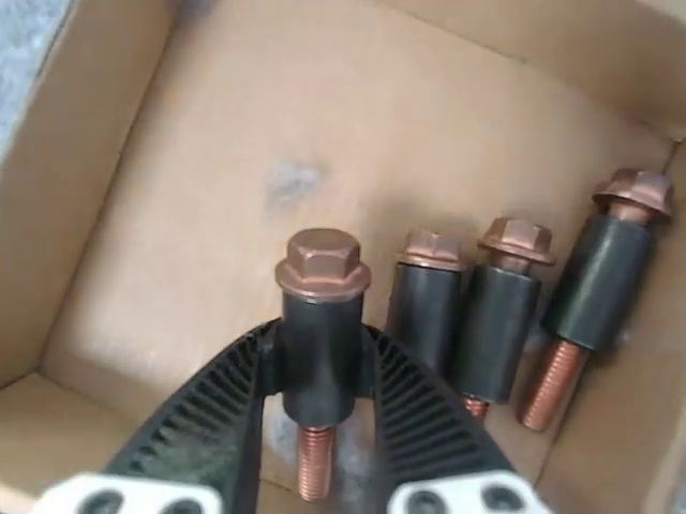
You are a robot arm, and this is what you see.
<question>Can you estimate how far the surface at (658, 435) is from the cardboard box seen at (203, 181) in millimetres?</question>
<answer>143</answer>
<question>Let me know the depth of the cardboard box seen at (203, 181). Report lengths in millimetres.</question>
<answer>156</answer>
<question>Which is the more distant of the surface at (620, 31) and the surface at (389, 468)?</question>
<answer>surface at (620, 31)</answer>
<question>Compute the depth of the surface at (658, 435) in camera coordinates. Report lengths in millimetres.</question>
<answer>113</answer>
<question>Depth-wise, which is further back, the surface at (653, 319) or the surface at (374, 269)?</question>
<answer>surface at (374, 269)</answer>
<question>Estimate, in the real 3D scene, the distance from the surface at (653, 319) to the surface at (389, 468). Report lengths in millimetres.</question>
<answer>88</answer>
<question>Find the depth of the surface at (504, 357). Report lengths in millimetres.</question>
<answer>131</answer>
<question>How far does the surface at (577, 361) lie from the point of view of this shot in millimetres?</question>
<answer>140</answer>
